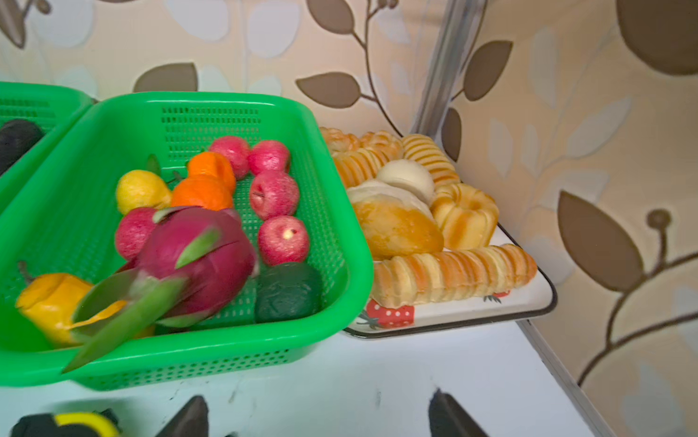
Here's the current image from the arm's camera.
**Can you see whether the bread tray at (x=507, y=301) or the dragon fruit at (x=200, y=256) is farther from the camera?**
the bread tray

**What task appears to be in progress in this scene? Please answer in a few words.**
Sorting or picking up food items

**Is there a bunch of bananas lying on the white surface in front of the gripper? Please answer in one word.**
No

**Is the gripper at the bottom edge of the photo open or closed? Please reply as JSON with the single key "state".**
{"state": "open"}

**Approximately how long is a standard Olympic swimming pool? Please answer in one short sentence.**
A standard Olympic swimming pool is 50 metres long.

